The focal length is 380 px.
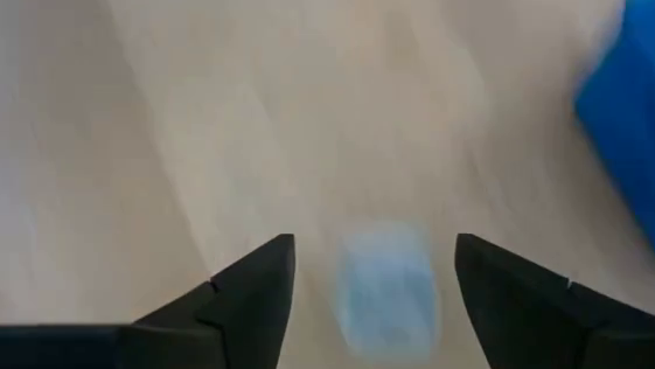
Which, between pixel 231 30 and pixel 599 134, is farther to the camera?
pixel 231 30

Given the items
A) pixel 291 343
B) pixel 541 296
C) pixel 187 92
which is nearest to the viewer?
pixel 541 296

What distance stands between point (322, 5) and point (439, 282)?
0.435 ft

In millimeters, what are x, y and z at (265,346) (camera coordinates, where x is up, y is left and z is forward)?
(-34, 13, 80)

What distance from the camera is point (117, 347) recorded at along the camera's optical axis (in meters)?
0.04

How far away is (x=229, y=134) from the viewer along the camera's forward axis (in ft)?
0.53

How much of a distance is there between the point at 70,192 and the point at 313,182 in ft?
0.33

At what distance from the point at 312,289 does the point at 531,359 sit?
8.8 centimetres

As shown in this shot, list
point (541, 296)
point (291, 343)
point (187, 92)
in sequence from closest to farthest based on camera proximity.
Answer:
point (541, 296) < point (291, 343) < point (187, 92)

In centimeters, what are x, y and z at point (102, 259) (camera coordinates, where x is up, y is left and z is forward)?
(-2.9, 8.8, 15.0)

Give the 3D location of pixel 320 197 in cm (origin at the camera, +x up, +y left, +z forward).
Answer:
(-0.5, 0.3, 15.4)

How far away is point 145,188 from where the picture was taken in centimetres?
15.6

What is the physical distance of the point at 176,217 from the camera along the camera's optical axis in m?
0.15

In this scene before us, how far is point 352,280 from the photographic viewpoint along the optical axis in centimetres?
14.6

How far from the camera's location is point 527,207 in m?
0.15

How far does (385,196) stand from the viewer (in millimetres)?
154

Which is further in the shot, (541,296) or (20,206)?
(20,206)

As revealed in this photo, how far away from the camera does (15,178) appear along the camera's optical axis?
0.517 feet

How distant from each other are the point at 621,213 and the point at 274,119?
149 mm

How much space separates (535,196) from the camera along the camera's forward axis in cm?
15.3

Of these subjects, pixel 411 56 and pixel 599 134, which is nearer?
pixel 599 134

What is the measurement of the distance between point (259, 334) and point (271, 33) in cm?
13.8

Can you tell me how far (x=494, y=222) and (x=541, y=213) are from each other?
20mm
